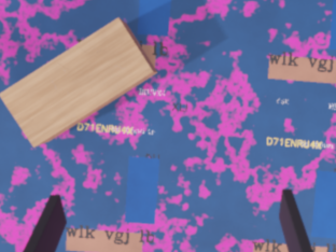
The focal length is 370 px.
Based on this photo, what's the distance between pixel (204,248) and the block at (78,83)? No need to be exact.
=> The estimated distance from the block at (78,83) to pixel (204,248) is 171 mm.
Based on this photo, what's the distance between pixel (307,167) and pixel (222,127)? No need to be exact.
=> The estimated distance from pixel (222,127) to pixel (307,167) is 79 mm.
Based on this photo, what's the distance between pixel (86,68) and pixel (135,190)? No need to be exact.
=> The estimated distance from pixel (135,190) to pixel (86,68) is 109 mm.
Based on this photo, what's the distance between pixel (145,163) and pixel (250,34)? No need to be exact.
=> The estimated distance from pixel (250,34) to pixel (145,163) is 138 mm.
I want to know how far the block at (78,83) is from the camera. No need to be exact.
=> Looking through the camera, the block at (78,83) is about 282 mm away.
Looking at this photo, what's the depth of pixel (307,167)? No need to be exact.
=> In this image, the depth of pixel (307,167) is roughly 302 mm.
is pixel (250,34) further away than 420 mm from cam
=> No.
